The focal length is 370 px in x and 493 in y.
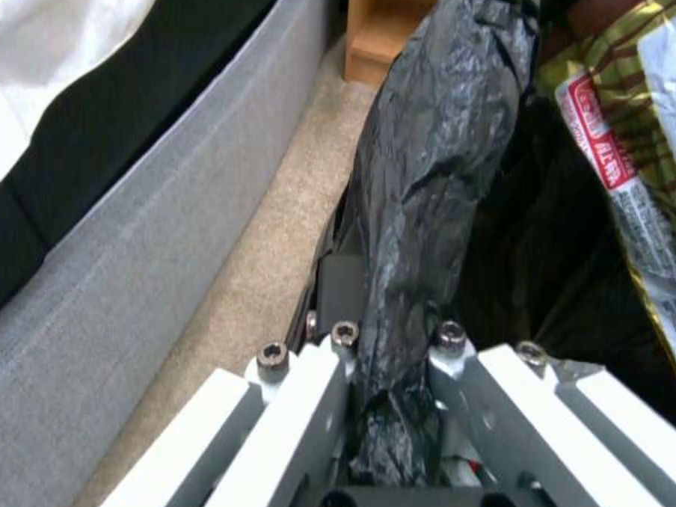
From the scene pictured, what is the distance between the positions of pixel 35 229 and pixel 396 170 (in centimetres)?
32.3

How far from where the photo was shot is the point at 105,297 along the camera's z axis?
0.361 metres

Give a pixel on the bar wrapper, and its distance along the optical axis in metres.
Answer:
(641, 189), 0.115 metres

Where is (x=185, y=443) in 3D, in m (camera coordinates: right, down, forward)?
(-0.028, 0.026, 0.068)

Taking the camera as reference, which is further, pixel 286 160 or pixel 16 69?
pixel 286 160

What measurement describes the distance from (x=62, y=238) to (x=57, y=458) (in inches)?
6.45

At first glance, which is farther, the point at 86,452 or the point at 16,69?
the point at 86,452

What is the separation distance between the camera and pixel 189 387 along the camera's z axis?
485mm

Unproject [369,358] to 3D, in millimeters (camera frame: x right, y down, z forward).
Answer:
(8, 20, 92)

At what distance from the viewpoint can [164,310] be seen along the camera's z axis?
0.460 m

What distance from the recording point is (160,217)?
1.343ft

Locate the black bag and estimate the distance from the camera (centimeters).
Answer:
(431,167), 9.9 centimeters

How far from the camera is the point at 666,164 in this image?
0.345 ft

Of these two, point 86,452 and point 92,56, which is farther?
point 86,452

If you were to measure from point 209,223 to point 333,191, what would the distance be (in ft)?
0.837

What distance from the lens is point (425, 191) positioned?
0.099 m

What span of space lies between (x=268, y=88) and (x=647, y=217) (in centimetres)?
54.4

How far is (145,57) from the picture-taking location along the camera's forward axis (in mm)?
376

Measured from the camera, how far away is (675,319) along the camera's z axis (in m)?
0.122
